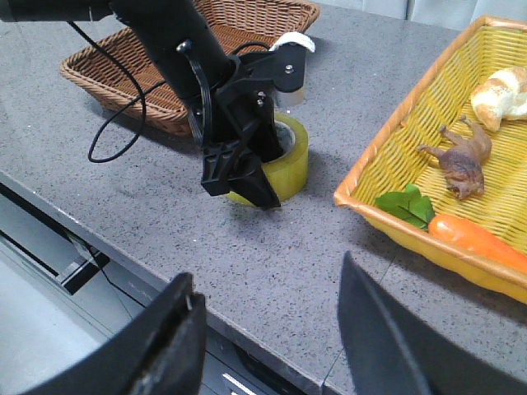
Q1. If I'm facing the camera, should I look to my left or right of the tape to find the carrot?
A1. left

Q2. With pixel columns counted from the left edge, is the centre column minus the carrot's column positive or negative?
A2. negative

